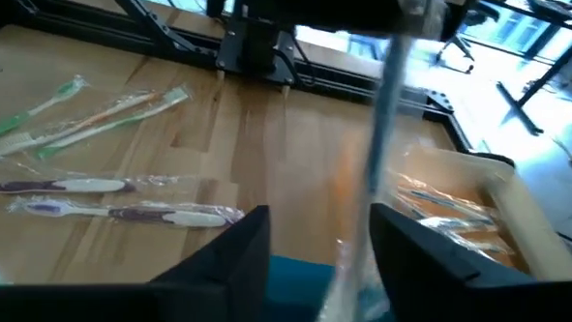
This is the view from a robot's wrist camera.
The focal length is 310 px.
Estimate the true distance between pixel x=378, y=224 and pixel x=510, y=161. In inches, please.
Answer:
19.3 inches
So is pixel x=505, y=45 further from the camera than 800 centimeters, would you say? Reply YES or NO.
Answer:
NO
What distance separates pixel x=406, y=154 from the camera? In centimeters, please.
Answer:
41.6 centimeters
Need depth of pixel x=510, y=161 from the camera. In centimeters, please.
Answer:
46.6 centimeters
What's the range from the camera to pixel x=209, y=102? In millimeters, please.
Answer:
455 millimeters
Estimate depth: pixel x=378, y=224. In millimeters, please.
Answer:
94 millimeters
